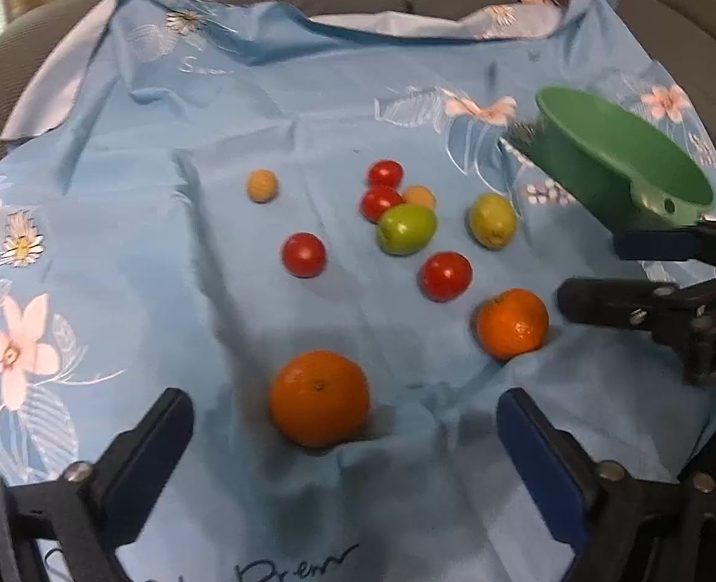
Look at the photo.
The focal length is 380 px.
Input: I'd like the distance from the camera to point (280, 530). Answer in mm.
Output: 129 millimeters.
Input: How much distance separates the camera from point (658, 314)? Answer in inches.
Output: 3.7 inches.
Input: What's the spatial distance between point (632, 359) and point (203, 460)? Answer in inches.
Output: 10.4 inches.
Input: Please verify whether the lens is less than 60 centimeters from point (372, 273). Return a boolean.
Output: True
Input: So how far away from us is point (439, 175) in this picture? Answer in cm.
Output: 31.8 centimeters.
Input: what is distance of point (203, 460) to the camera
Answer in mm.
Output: 158 millimeters.
